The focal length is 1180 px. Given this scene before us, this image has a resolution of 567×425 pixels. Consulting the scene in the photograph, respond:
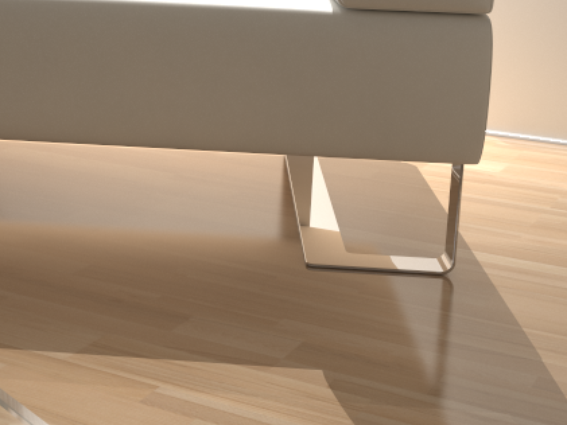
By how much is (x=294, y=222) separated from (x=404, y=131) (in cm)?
44

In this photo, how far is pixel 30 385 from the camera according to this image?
1226mm

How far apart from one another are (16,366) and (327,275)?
0.52m

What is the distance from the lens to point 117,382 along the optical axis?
4.11 feet

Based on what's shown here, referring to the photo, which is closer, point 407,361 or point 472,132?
point 407,361

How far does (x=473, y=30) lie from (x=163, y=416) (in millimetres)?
610

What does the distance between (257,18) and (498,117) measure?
1.31m

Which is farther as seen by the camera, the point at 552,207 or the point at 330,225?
the point at 552,207

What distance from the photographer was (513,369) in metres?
1.38

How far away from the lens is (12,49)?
1.43m

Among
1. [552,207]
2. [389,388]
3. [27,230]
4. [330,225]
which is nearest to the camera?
[389,388]

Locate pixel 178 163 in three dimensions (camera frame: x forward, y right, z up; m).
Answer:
(2.22, -0.20, 0.09)

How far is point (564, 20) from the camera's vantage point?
101 inches

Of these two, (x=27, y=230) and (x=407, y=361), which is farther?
(x=27, y=230)

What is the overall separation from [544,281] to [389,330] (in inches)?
12.7

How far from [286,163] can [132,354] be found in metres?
1.00

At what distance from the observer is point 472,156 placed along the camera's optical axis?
1500mm

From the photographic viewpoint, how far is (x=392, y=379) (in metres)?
1.32

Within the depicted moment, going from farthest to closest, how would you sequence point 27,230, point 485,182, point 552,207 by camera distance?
1. point 485,182
2. point 552,207
3. point 27,230

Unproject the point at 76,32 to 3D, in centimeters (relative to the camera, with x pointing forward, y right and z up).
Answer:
(143, -26, 22)

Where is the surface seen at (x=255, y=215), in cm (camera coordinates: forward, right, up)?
(191, -5, 0)

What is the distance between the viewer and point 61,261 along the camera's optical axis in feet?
5.30

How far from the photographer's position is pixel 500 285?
5.45 feet
